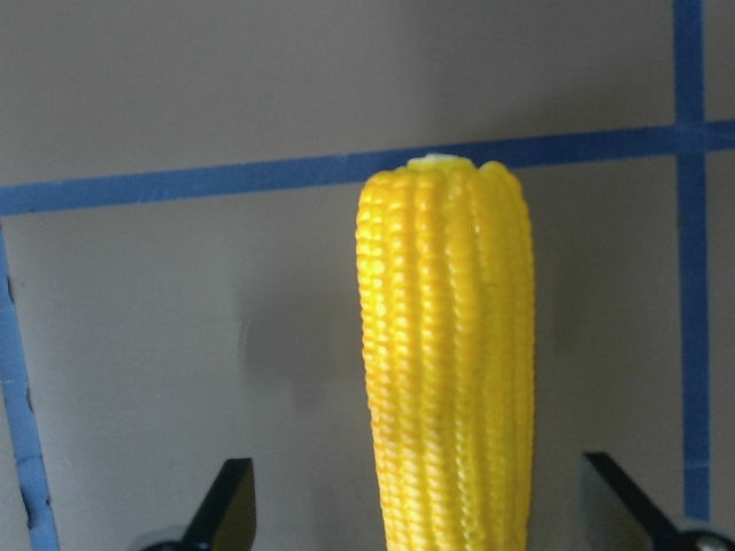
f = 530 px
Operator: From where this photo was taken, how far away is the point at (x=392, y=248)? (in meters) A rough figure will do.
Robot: 0.14 m
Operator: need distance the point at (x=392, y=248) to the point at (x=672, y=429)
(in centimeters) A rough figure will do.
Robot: 13 cm
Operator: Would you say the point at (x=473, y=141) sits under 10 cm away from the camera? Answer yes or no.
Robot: No
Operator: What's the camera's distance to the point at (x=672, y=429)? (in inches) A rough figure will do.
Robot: 8 in
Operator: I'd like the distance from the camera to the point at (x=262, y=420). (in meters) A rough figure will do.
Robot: 0.19 m
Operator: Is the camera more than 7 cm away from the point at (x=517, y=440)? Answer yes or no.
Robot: Yes
